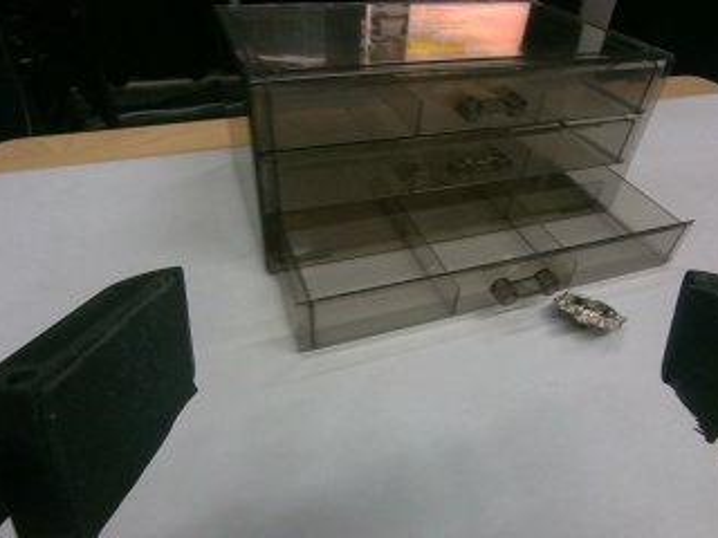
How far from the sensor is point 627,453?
7.68 inches

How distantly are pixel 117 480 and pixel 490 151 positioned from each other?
0.784ft

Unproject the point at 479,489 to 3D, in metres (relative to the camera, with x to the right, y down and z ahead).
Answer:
(0.046, 0.084, 0.183)

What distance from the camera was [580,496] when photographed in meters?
0.182

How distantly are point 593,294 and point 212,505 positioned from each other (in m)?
0.217

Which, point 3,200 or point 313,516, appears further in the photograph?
point 3,200

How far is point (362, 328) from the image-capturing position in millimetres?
231

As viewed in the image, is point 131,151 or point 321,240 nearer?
point 321,240

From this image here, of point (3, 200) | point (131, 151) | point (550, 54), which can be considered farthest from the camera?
point (131, 151)

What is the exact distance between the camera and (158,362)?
7.7 cm

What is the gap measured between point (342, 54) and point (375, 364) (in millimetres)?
147

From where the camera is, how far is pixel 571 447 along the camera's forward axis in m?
0.197

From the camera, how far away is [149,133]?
1.413 ft

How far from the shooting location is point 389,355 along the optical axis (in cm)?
23.0

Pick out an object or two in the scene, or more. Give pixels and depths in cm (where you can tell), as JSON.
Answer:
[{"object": "small sparkly brooch", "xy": [588, 312], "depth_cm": 23.8}, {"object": "smoky clear drawer box", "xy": [434, 124]}]

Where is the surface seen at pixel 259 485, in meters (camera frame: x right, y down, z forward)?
(-0.037, 0.081, 0.183)

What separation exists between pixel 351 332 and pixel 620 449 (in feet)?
0.413

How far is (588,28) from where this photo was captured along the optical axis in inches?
11.74
